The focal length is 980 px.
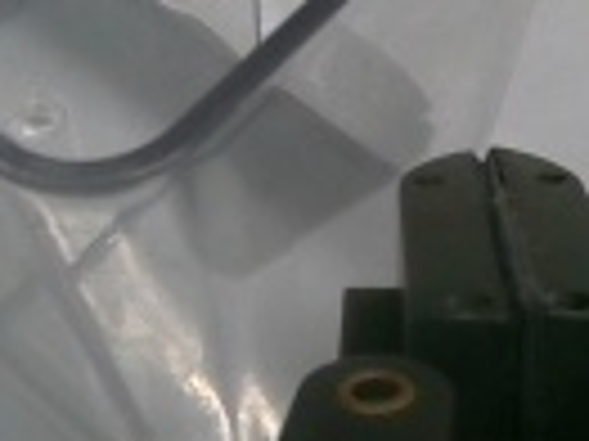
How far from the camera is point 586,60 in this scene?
0.164 m

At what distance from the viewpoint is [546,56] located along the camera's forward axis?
0.538 ft

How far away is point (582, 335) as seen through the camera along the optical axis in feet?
0.250

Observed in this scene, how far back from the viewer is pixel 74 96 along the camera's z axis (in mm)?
166

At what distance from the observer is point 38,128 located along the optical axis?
163mm

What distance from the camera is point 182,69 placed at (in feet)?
0.553

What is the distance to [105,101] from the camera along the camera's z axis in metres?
0.165

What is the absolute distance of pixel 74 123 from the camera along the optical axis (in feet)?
0.535

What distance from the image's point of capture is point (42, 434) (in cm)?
13.4
